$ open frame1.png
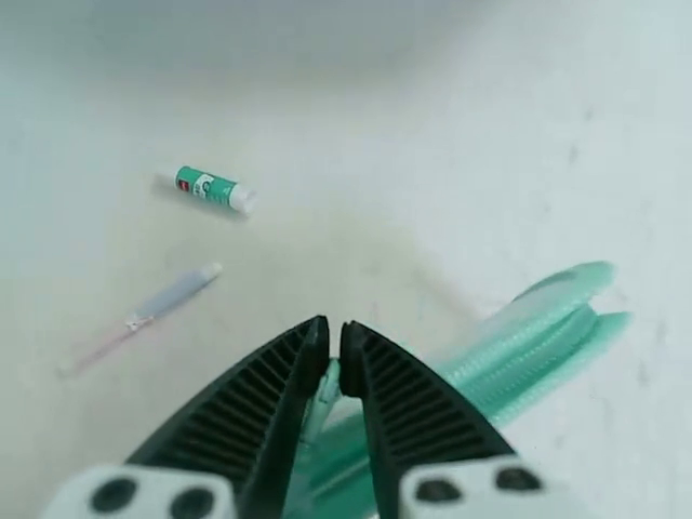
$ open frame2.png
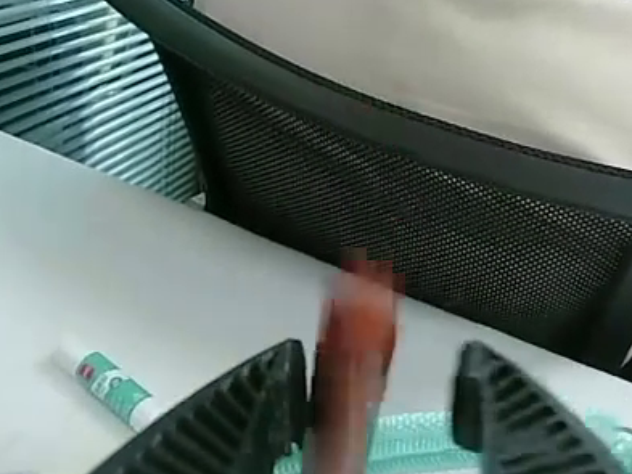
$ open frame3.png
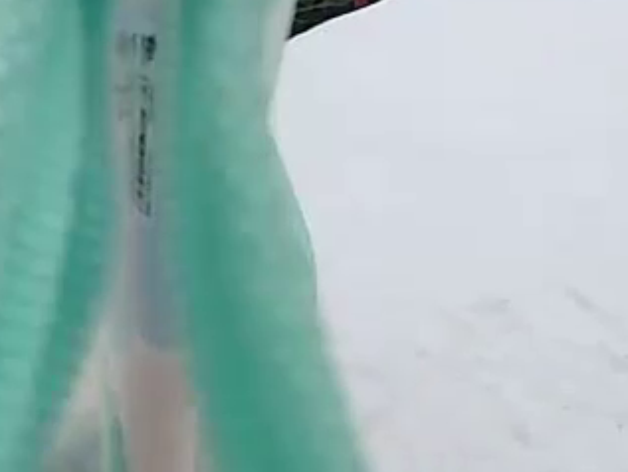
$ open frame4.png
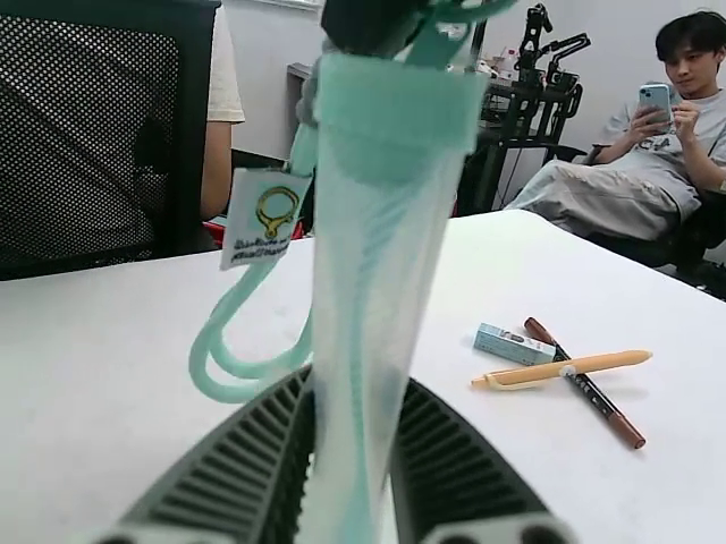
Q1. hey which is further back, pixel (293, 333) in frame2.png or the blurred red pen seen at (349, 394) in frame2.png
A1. pixel (293, 333) in frame2.png

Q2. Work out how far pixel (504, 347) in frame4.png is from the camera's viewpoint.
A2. 45.0 cm

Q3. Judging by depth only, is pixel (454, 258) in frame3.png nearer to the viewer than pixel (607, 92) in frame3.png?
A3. yes

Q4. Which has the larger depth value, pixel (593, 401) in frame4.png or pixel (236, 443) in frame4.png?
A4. pixel (593, 401) in frame4.png

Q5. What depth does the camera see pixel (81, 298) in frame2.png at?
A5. 47.4 cm

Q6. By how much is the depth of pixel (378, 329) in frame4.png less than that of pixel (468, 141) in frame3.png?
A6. 23.2 cm

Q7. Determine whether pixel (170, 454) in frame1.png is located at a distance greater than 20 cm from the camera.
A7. no

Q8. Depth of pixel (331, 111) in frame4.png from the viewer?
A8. 9.0 cm

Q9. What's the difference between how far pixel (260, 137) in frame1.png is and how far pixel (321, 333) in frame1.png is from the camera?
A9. 23.8 cm

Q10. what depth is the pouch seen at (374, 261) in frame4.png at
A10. 10.0 cm

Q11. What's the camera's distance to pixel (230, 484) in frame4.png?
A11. 9.5 cm

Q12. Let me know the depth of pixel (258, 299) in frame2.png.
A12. 50.0 cm

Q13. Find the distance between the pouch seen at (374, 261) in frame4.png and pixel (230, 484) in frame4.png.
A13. 4.9 cm

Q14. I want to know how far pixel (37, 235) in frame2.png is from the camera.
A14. 51.9 cm

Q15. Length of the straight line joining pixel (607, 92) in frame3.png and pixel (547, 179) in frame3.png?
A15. 5.6 cm

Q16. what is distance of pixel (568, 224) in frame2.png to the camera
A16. 42.5 cm

